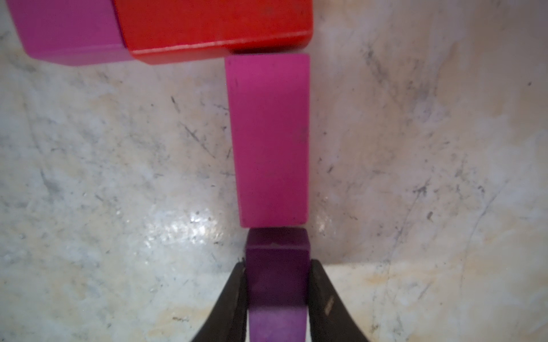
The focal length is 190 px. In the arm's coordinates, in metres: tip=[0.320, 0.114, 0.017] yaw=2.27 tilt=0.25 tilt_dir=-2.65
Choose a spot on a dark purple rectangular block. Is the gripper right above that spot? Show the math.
Dark purple rectangular block: pixel (276, 323)
Spot straight below the gripper: (275, 278)
Offset right in the image ≈ 0.000 m
Offset up in the image ≈ -0.020 m
Image right, in the arm's axes = (cos(yaw), sin(yaw)) = (cos(2.27), sin(2.27)) = (-0.644, 0.765)
Image up, in the arm's axes = (-sin(yaw), cos(yaw)) = (-0.765, -0.644)
Move = offset right × image right + offset up × image up = 0.000 × (-0.644, 0.765) + (-0.020) × (-0.765, -0.644) = (0.015, 0.013) m
Goal = tip + move = (0.320, 0.114) + (0.015, 0.013) = (0.335, 0.127) m
Distance to move = √(0.015² + 0.013²) = 0.01985 m
Lined up (within 0.02 m)? 0.01985 < 0.02, so yes
